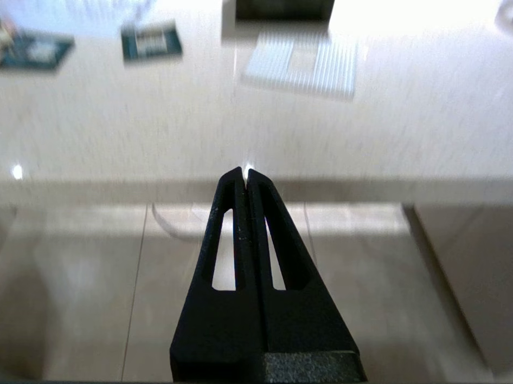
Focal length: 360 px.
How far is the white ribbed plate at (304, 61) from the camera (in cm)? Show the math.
Physical span: about 12.1 cm
Edges: (253, 54), (355, 68)
Span in pixels = sqrt((355 - 253)^2 + (68 - 54)^2) = 103 px
Depth = focal length * physical span / span in pixels = 360 * 12.1 / 103 = 42.3 cm
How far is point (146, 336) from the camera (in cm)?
103.6
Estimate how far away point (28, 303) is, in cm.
114.7
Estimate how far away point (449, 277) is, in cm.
111.3
